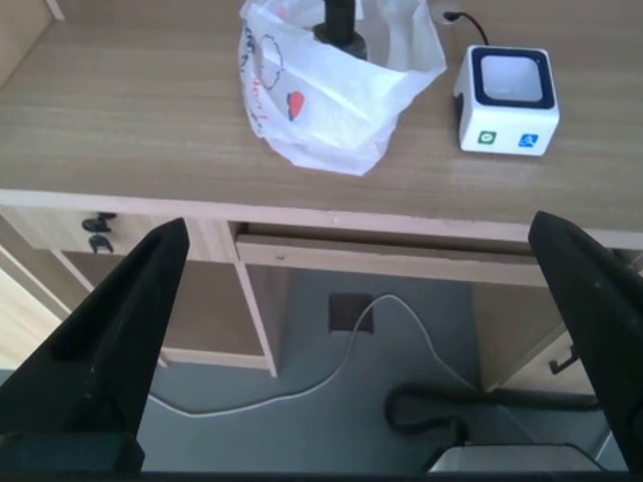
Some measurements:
Estimate how far from the lens the scanner near (507, 98) is. Answer in millimeters. No need to be exact. Return JSON. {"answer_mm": 463}
Does the surface at (339, 93) fall at a range of less than 200 millimeters from the camera? Return JSON. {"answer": false}
is the worktop near (89, 127) further away than 240 millimeters from cam
Return JSON. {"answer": true}
Estimate depth: the shopping bag near (323, 114). Answer in millimeters. No need to be exact. Return JSON. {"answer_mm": 405}
How far off is the surface at (616, 417) from whoever took this picture? Answer in millimeters. No need to be exact. Return JSON. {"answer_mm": 92}
Guess how far the surface at (42, 272) is from the lens. Answer in millimeters. No need to be exact. Return JSON. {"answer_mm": 641}
